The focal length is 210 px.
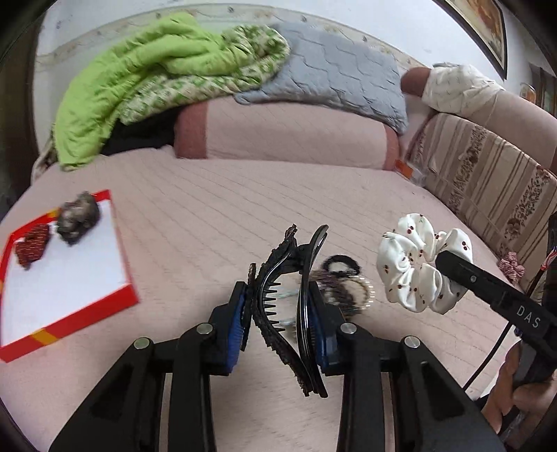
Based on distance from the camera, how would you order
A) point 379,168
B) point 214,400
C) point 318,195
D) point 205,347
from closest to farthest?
point 205,347 < point 214,400 < point 318,195 < point 379,168

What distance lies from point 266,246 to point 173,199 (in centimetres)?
20.5

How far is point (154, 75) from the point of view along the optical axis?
459mm

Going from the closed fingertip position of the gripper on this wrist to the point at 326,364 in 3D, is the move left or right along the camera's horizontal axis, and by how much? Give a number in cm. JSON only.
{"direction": "right", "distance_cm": 1.8}

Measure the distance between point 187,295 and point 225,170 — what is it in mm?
352

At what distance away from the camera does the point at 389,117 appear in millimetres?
651

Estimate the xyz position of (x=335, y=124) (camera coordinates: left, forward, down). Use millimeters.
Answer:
(-191, 616, -352)

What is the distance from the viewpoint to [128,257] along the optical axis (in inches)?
9.40

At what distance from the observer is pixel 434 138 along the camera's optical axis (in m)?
0.589

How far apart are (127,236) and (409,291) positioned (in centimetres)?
36.0

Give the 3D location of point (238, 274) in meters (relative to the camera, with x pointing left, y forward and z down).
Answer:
(0.048, 0.257, 0.052)

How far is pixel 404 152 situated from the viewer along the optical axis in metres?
0.716

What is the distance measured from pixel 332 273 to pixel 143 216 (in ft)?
1.023

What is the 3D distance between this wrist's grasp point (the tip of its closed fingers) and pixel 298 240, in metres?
0.201

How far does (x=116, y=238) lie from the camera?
9.76 inches

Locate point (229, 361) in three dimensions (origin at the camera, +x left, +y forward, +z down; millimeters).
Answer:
(18, 68, 48)

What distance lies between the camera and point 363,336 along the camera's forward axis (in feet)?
0.233

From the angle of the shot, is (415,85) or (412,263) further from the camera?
(415,85)

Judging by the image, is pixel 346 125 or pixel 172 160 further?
pixel 346 125

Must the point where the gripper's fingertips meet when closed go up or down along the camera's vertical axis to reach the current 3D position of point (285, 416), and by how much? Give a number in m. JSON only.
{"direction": "down", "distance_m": 0.120}

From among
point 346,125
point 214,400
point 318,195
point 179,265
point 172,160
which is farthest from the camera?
point 346,125

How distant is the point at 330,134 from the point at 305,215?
38.4 cm

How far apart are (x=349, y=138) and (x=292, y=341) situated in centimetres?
65.3

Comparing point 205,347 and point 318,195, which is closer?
point 205,347

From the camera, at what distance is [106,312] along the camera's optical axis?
15.8 centimetres

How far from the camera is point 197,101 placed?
504mm

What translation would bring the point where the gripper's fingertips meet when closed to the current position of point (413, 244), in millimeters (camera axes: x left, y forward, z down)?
(-112, 19, -25)
